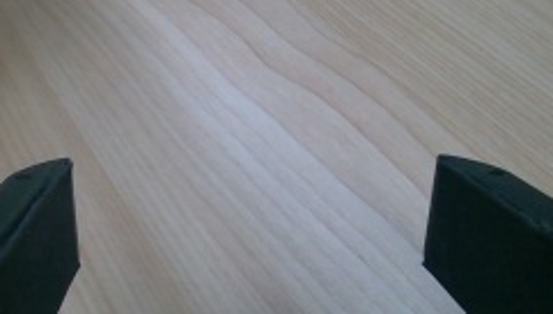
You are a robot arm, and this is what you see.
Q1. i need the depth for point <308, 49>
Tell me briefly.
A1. The depth of point <308, 49> is 18.8cm.

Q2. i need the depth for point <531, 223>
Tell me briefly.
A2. The depth of point <531, 223> is 7.7cm.

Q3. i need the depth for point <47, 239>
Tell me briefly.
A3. The depth of point <47, 239> is 7.7cm.

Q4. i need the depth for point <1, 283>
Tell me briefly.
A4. The depth of point <1, 283> is 6.1cm.

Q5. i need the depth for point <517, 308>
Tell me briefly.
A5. The depth of point <517, 308> is 8.0cm.

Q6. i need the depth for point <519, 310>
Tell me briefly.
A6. The depth of point <519, 310> is 8.0cm.

